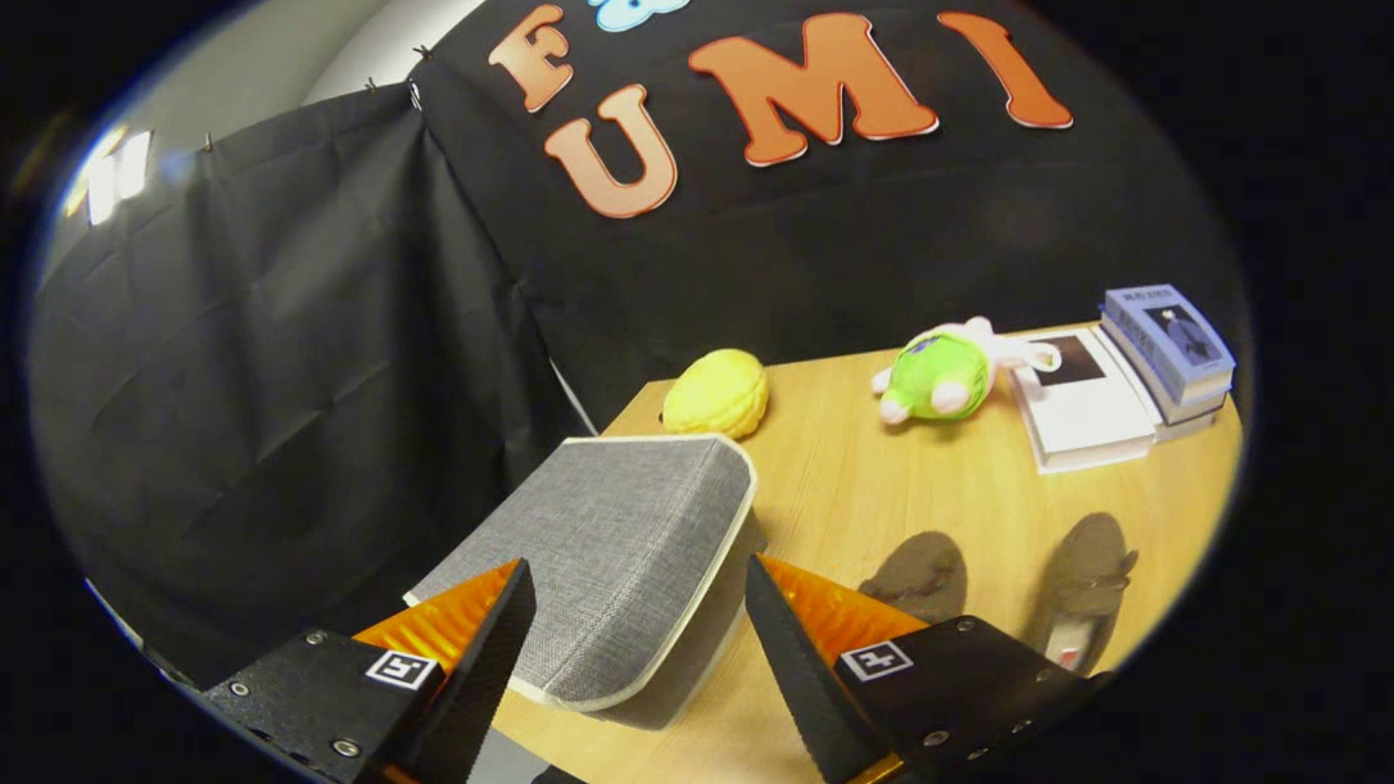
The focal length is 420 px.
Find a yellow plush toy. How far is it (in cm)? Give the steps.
Pixel: (716, 394)
Opposite edges: (670, 387), (768, 398)
Size in the image = sqrt((768 - 670)^2 + (398 - 387)^2) = 99 px
Actual size ≈ 13.9 cm
Depth = focal length * actual size / size in the image = 420 * 13.9 / 99 = 59.0 cm
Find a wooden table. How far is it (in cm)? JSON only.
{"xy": [896, 489], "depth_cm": 36.2}
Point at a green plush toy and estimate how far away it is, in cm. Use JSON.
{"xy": [941, 376], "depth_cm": 34.7}
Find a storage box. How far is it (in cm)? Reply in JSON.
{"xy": [602, 553], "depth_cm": 24.8}
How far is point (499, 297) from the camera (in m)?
0.942
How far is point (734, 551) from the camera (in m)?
0.318
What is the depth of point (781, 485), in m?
0.456
